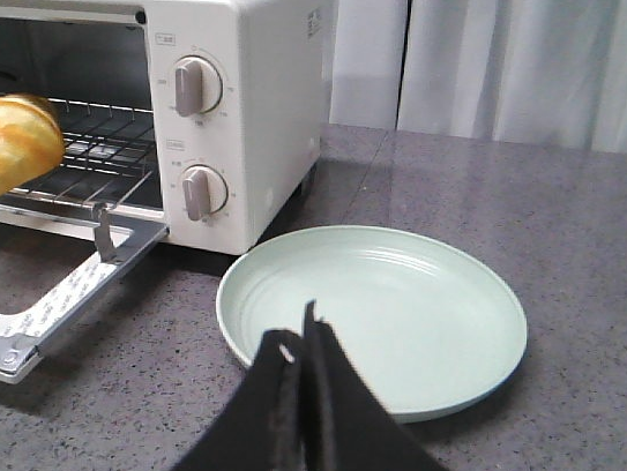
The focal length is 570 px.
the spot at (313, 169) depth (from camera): 61.7 centimetres
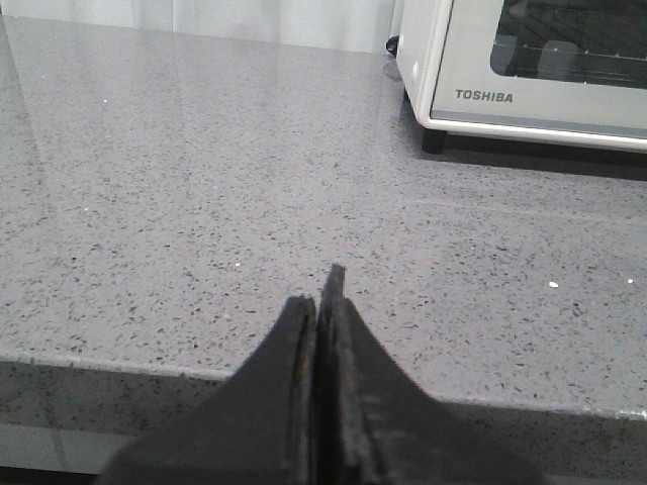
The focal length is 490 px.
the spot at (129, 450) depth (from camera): 5.8 centimetres
